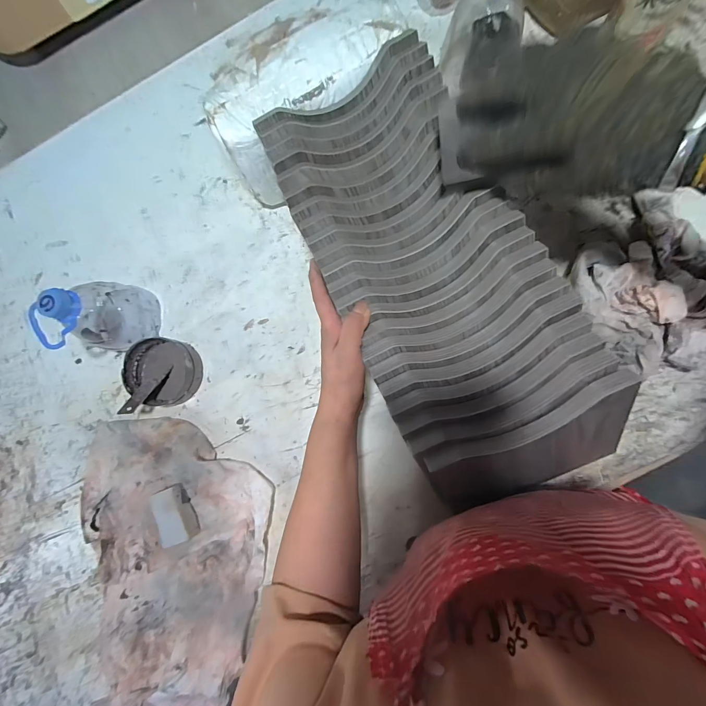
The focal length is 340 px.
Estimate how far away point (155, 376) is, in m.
0.441
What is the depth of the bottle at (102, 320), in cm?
43.5
